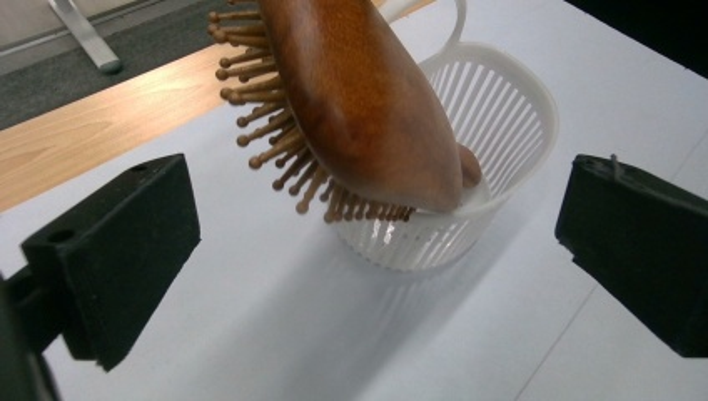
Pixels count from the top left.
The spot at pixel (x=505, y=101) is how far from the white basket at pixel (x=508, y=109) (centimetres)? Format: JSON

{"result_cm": 0.6}

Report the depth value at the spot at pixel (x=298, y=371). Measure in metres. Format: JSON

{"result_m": 0.207}

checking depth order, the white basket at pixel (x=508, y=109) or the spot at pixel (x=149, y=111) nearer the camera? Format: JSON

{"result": "white basket at pixel (x=508, y=109)"}

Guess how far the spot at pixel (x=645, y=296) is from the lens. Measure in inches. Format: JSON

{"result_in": 2.7}

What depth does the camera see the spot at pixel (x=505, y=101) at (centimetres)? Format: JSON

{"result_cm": 23.7}

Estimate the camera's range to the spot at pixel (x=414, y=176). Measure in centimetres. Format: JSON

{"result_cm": 10.4}

